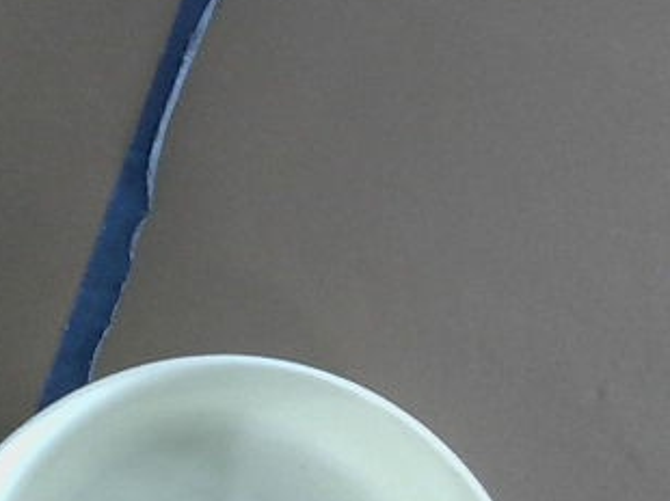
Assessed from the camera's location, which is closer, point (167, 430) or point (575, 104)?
point (167, 430)

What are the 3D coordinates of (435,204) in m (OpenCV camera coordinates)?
(0.024, -0.011, 0.245)

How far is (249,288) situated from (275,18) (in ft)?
0.216

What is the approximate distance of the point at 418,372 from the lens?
0.241 meters

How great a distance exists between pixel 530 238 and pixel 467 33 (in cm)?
5.2

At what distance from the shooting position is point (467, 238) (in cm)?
24.6

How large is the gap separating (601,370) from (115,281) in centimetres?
11.7

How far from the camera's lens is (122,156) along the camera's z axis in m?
0.236

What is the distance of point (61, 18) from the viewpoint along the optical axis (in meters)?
0.237

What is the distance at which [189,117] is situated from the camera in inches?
9.40

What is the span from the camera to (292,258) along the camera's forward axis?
239mm

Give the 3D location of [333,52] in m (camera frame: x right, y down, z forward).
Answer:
(-0.001, -0.048, 0.246)

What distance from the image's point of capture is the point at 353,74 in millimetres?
246

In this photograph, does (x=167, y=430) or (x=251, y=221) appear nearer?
(x=167, y=430)

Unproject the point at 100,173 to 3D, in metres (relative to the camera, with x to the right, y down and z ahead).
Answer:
(-0.055, -0.018, 0.234)

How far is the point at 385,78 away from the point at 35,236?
0.302 feet

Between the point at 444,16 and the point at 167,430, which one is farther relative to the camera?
the point at 444,16

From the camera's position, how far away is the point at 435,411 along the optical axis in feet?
0.788

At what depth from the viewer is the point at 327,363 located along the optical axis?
0.780 feet

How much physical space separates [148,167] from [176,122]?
0.042 ft

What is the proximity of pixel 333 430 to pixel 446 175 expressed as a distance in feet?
0.234
